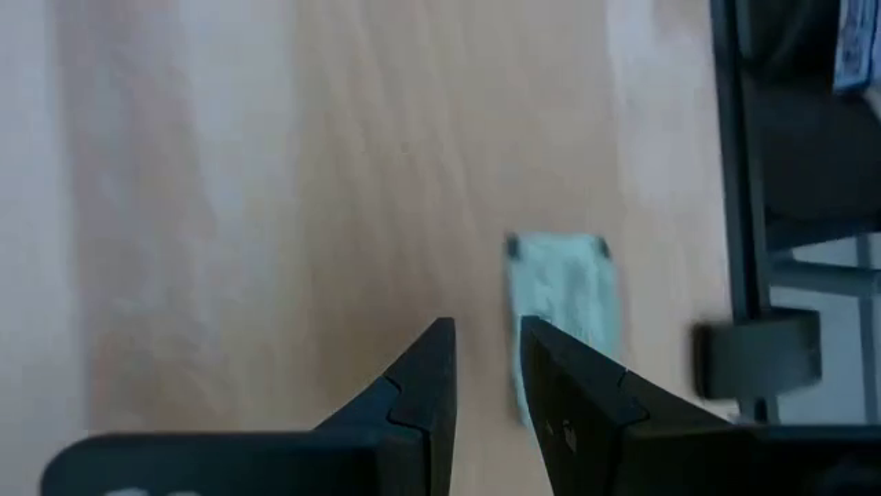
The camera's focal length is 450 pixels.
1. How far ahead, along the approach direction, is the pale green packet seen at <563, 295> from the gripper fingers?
2.6 centimeters
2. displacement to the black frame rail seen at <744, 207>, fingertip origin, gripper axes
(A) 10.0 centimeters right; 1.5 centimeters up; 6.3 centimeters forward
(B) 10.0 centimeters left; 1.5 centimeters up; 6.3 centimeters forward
(A)
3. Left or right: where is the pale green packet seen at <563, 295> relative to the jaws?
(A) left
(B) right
(B)
